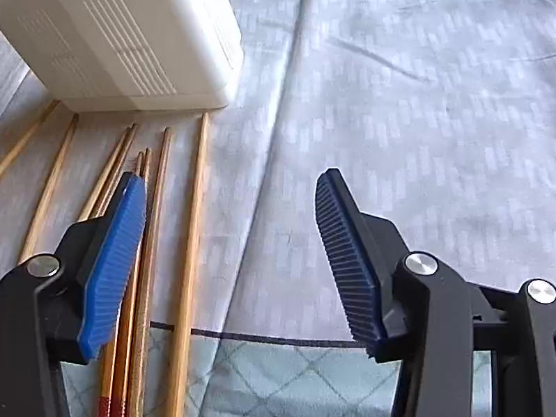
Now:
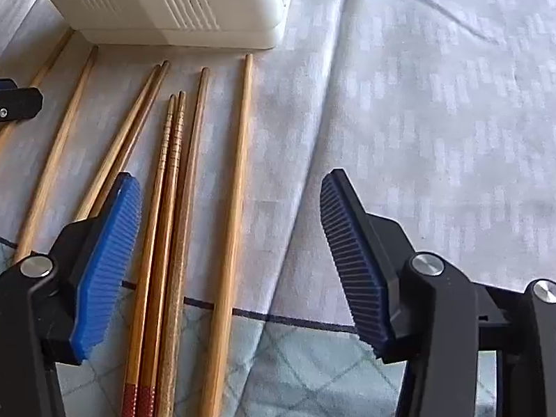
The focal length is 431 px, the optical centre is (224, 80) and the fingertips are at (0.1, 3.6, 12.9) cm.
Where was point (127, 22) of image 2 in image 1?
[99, 91]
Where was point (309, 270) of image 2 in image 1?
[256, 291]
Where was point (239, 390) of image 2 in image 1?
[199, 401]
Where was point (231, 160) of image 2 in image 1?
[189, 203]
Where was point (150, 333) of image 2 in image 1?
[121, 352]
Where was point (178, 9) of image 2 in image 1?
[140, 77]
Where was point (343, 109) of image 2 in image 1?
[284, 153]
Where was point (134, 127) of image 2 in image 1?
[108, 180]
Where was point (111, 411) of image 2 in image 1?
out of view
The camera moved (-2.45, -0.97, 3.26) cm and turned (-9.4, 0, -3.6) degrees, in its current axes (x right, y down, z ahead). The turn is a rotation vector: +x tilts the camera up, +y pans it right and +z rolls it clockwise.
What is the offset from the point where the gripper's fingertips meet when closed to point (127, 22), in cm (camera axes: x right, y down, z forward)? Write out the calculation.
Match in image 1: (99, 91)
Lens distortion: small
Corrected for the turn = (99, 91) rotated by (9.4, 0, 3.6) degrees = (99, 12)
Shift in x = 99 - 127 = -28 px
Pixels from centre = 99 - 224 = -125 px
Depth = (focal length · move right - pixels from centre · move ahead) / shift = (431 · (-2.45) - (-125) · 3.26) / (-28) = (-1055.95 - (-407.5)) / (-28) = -648.45 / (-28) = 23.2 cm
Right of the camera ≈ -5.4 cm
Down from the camera ≈ -3.2 cm
Offset = (right, down, depth) - fingertips = (-5.4, -3.2, 23.2) - (0.1, 3.6, 12.9) = (-5.5, -6.8, 10.3) cm
Is that point where the fingertips would close? no
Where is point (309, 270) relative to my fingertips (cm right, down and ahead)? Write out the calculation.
Match in image 1: (256, 291)
Lens distortion: too large to triangulate
Depth ≈ 15.8 cm
Right of the camera ≈ 3.4 cm
Down from the camera ≈ 7.6 cm
Offset = (right, down, depth) - fingertips = (3.4, 7.6, 15.8) - (0.1, 3.6, 12.9) = (3.3, 4.0, 2.9) cm
Is that point where the fingertips would close? no
